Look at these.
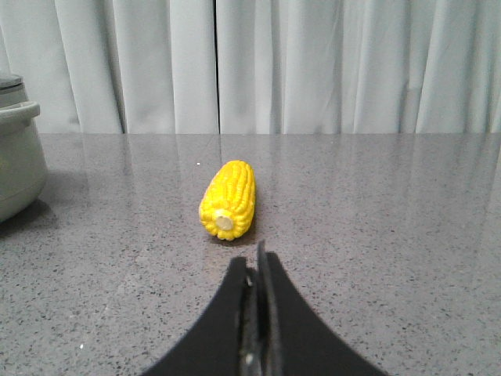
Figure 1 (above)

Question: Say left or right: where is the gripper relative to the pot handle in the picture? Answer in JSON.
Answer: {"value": "right"}

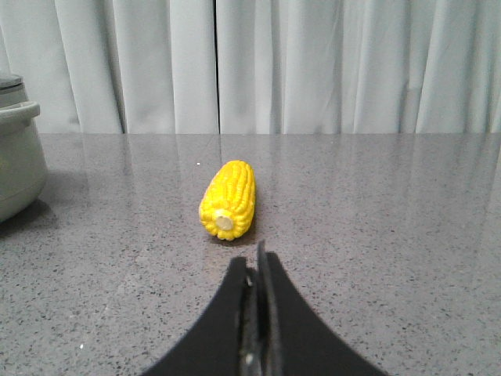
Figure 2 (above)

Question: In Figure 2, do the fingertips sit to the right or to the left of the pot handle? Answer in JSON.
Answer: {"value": "right"}

